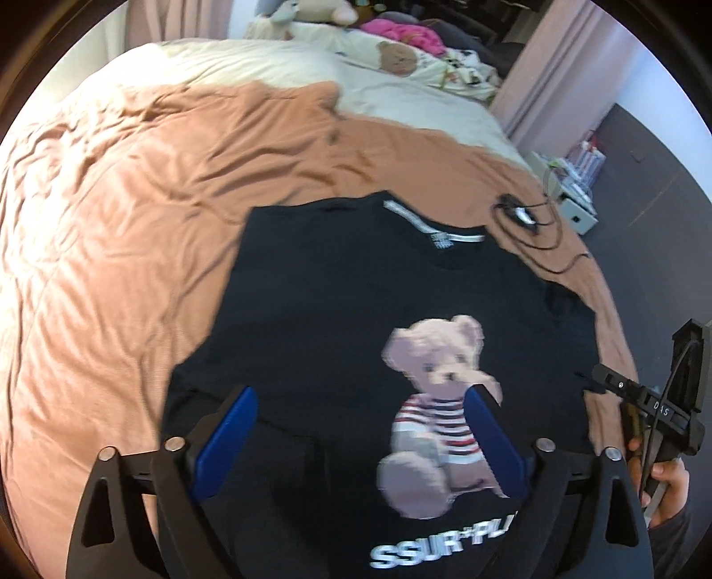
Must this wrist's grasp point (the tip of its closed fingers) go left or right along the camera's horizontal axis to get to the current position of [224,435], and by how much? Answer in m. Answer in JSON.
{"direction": "left", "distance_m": 0.047}

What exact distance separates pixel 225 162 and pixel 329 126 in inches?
7.76

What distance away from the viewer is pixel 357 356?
262mm

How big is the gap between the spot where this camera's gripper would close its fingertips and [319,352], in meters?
0.126

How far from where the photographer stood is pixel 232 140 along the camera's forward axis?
0.346 metres

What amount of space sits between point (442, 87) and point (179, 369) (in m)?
1.454

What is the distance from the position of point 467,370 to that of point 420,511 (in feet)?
0.543

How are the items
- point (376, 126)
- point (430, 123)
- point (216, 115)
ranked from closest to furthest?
point (216, 115) < point (376, 126) < point (430, 123)

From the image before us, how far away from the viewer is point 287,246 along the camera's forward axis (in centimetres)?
29.1

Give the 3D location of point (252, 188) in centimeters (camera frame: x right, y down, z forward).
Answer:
(-13.7, -15.7, 31.4)

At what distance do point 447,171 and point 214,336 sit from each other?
0.489 m

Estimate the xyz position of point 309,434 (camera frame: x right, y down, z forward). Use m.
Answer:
(-0.041, 0.106, 0.214)

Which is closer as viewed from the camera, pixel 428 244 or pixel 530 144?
pixel 428 244

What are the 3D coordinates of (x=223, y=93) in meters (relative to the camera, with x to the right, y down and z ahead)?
(-0.282, -0.452, 0.388)

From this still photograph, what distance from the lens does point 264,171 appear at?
1.044 ft

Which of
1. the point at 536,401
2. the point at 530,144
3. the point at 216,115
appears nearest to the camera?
the point at 536,401

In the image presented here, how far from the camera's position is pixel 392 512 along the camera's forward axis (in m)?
0.192

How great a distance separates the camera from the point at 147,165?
27.5 cm

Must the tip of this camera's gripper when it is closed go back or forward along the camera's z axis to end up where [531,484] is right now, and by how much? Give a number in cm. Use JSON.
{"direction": "back", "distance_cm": 7.6}

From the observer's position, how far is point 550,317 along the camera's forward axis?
380mm

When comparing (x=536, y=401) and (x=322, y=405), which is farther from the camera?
(x=536, y=401)

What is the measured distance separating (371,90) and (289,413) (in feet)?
2.908

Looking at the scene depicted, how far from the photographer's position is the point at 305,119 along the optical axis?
0.397 m

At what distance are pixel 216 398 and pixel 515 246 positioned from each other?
49.4cm

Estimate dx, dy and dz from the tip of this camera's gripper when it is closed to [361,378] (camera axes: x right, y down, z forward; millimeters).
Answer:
(3, 31, 122)

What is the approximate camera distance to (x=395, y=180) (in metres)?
0.380

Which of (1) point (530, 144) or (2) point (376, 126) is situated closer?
(2) point (376, 126)
